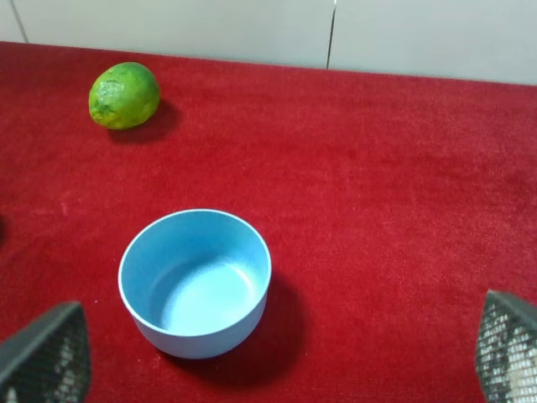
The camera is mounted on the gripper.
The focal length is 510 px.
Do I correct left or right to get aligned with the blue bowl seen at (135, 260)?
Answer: left
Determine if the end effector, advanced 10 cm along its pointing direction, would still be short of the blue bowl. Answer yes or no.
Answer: yes
